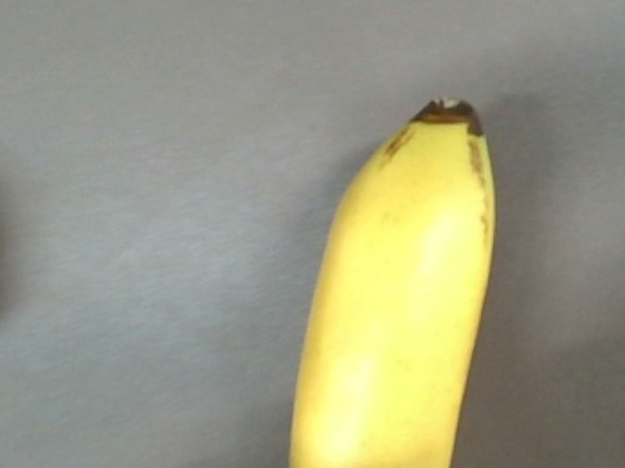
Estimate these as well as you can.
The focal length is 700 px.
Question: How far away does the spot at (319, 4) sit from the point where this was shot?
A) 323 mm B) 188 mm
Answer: B

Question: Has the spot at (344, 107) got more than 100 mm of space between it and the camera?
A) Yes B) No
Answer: A

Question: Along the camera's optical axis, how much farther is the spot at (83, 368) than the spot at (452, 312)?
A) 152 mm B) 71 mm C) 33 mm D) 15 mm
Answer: B

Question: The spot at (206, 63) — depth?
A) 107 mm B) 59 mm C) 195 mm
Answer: C

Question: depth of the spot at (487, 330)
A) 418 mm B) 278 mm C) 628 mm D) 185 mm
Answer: D

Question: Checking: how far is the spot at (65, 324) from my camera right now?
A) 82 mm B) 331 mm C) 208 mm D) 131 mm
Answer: C

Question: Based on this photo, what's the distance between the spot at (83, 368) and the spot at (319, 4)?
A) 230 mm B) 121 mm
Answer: B

